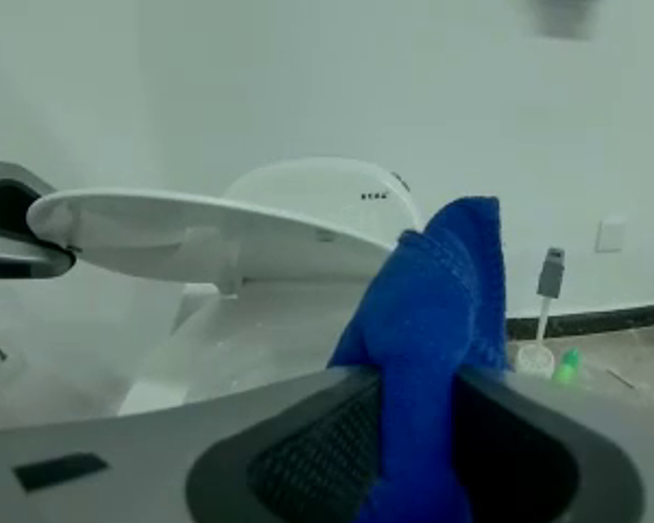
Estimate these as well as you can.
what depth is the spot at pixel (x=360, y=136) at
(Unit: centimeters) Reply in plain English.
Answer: Along the camera's viewing axis, the spot at pixel (x=360, y=136) is 74.5 cm out.
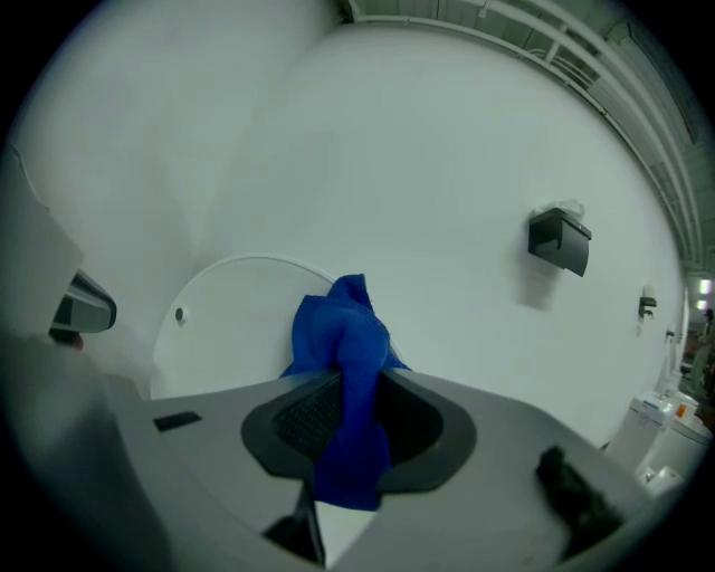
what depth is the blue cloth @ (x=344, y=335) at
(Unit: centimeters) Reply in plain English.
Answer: Along the camera's viewing axis, the blue cloth @ (x=344, y=335) is 10.7 cm out.
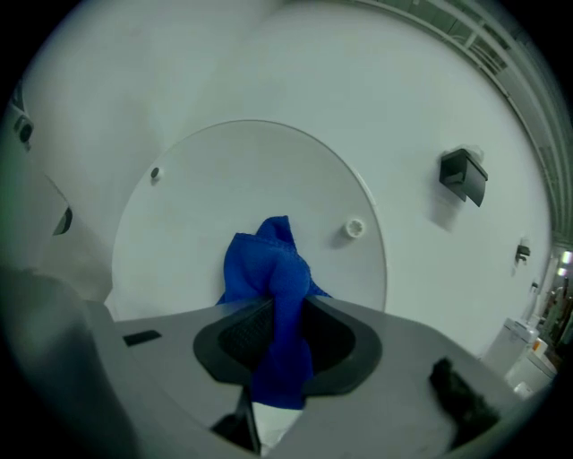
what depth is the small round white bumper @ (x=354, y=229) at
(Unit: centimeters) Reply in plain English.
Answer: Along the camera's viewing axis, the small round white bumper @ (x=354, y=229) is 10.3 cm out.
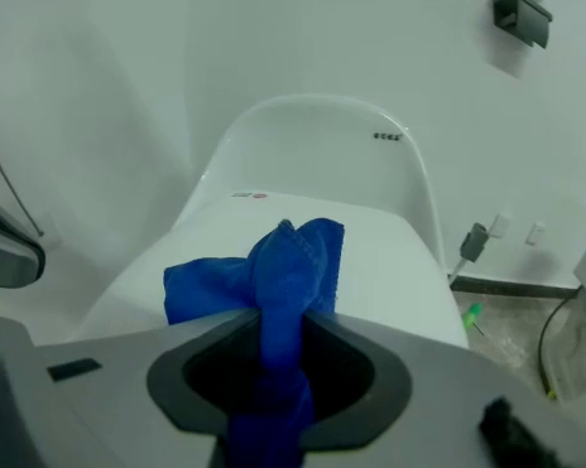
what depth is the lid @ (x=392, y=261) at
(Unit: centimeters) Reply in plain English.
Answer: Along the camera's viewing axis, the lid @ (x=392, y=261) is 20.8 cm out.
